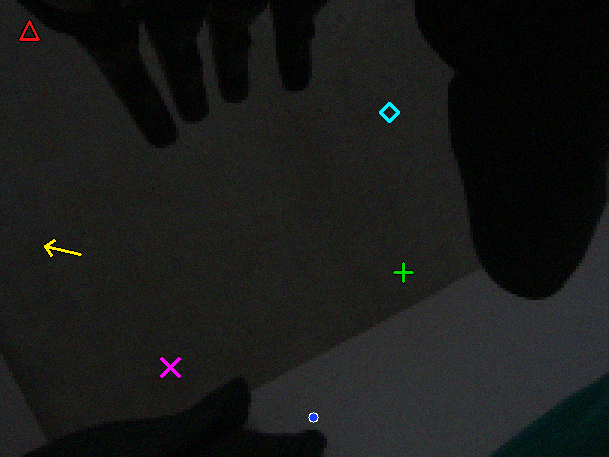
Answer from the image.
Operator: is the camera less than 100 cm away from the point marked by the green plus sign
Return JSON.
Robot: {"value": true}
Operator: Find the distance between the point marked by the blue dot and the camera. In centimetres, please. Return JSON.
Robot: {"value_cm": 51.4}
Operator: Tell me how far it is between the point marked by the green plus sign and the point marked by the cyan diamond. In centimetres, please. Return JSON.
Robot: {"value_cm": 32.0}
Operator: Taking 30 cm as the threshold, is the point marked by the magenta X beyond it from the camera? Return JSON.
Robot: {"value": true}
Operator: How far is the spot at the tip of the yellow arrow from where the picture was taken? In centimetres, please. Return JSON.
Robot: {"value_cm": 60.2}
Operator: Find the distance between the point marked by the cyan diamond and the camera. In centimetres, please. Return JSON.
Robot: {"value_cm": 73.9}
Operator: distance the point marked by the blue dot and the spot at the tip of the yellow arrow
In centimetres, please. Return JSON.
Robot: {"value_cm": 50.1}
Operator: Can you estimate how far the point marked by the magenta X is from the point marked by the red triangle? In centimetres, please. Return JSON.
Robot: {"value_cm": 59.8}
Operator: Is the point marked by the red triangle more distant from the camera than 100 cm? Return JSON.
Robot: {"value": false}
